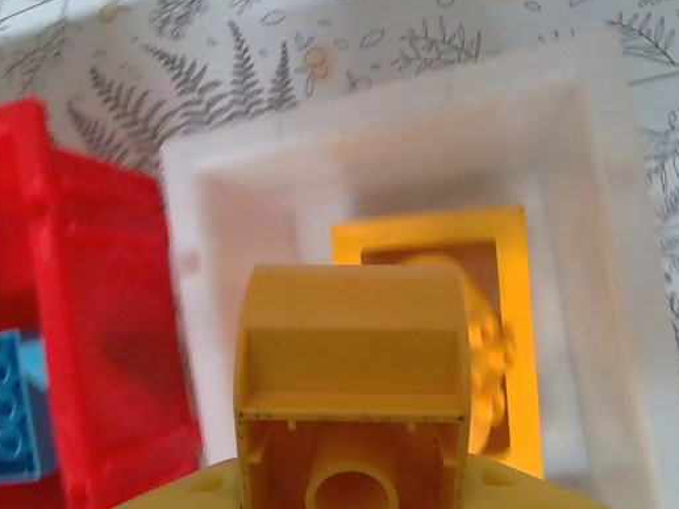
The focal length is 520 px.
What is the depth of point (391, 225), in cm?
17.2
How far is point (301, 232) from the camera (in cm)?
21.5
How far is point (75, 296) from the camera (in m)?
0.159
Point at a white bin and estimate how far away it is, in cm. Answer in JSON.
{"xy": [532, 130], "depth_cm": 14.7}
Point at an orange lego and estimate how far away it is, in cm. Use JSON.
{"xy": [354, 375], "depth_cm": 6.9}
